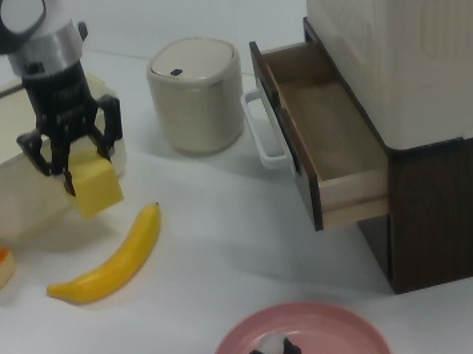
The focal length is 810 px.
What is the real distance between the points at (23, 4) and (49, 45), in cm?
8.5
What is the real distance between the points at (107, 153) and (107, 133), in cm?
2.8
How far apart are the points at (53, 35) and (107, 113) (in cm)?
15.3
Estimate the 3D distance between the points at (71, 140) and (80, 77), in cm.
8.7
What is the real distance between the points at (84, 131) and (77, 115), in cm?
2.4
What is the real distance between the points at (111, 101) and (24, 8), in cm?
21.3
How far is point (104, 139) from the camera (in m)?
1.060
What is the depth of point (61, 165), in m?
1.031
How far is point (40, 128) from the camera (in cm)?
100.8
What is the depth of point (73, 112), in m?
1.025
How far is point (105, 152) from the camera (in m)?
1.070
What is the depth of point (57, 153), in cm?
102.9
